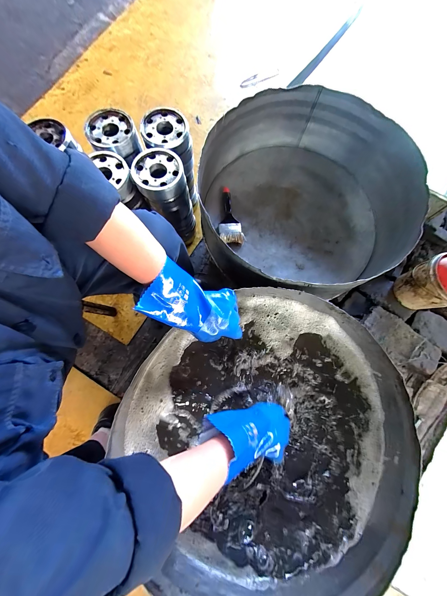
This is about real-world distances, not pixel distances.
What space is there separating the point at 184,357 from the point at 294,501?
0.383m

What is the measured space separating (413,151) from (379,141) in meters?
0.092

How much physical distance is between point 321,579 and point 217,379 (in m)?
0.402

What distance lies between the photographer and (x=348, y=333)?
51.2cm

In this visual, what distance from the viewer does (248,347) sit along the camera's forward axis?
517 mm

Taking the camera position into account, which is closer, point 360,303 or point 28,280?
point 28,280

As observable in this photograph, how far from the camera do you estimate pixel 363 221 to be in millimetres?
693

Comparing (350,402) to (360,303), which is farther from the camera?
(360,303)

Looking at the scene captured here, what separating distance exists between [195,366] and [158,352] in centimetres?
9.1

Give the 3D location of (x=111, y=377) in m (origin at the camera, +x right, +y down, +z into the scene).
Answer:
(-0.395, 0.278, 0.757)

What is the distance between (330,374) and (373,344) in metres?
0.115

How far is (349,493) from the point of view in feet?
1.501

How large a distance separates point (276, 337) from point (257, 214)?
16.48 inches

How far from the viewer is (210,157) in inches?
26.94

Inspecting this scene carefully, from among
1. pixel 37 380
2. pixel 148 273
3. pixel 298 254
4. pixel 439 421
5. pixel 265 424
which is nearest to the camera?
pixel 37 380

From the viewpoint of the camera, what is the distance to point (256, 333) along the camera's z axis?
1.741 ft

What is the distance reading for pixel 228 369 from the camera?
1.622ft

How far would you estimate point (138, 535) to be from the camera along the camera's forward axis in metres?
0.203

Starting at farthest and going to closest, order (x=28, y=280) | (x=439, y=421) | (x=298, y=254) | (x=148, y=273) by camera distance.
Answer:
1. (x=439, y=421)
2. (x=298, y=254)
3. (x=148, y=273)
4. (x=28, y=280)

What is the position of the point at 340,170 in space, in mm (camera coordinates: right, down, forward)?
(392, -428, 721)

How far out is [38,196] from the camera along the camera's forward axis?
0.211m

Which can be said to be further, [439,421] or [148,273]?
[439,421]

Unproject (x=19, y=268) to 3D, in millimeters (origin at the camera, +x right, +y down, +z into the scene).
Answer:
(-201, -29, 212)
